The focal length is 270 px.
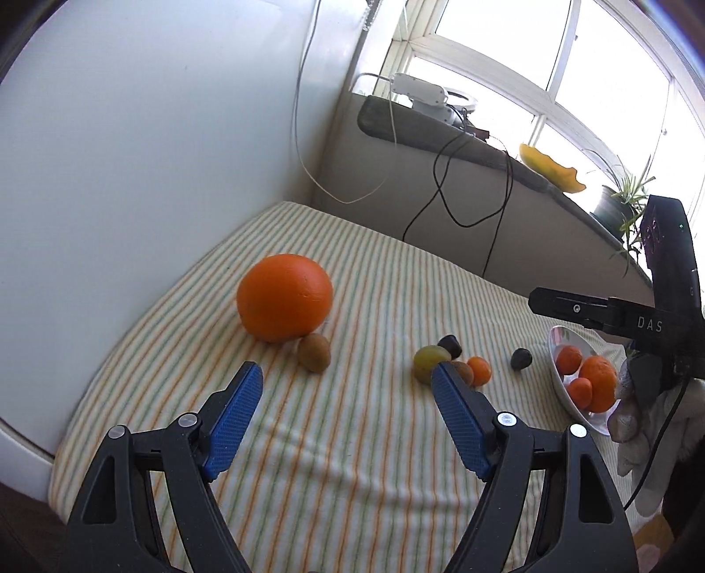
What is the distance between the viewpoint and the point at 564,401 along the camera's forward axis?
0.209 metres

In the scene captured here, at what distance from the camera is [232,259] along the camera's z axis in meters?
0.260

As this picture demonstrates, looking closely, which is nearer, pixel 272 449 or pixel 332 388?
pixel 272 449

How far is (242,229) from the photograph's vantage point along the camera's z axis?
0.302m

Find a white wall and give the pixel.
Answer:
(132,154)

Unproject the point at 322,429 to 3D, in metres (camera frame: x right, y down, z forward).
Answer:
(-0.016, 0.089, 0.160)

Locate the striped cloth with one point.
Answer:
[335,458]

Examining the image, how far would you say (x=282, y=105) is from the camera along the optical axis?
10.34 inches

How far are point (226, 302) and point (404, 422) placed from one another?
17.3cm

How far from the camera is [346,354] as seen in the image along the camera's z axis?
0.214 meters

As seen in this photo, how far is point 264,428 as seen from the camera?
0.148 meters

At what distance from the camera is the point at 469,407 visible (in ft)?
0.255

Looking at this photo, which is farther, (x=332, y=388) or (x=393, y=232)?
(x=393, y=232)

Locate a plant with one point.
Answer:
(625, 198)

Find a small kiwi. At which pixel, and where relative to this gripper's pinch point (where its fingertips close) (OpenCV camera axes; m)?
(313, 351), offset (-0.023, 0.006, 0.056)

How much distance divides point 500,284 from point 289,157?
550 mm

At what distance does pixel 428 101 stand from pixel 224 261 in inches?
19.37

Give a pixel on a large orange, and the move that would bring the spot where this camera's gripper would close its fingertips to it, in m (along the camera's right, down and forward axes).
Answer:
(284,303), offset (-0.041, -0.028, 0.046)

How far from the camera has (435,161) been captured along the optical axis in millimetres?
454

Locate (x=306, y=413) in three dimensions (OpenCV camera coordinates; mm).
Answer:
(-27, 79, 166)

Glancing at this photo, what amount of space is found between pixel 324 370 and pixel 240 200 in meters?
0.214

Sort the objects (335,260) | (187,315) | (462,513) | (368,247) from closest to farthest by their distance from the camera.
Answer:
(462,513), (187,315), (335,260), (368,247)
